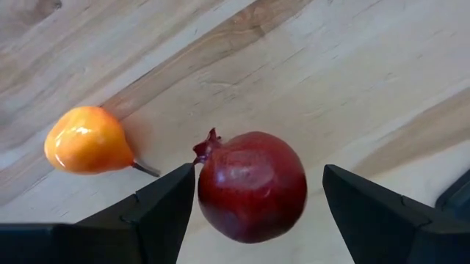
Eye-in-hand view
> Which side of the fingers is the small orange fruit on, and how far over? A rough figure will do. Don't use digits.
Left: seven centimetres
> In this image, is the dark red pomegranate less than 4 centimetres from the tips of the fingers? Yes or no?
Yes
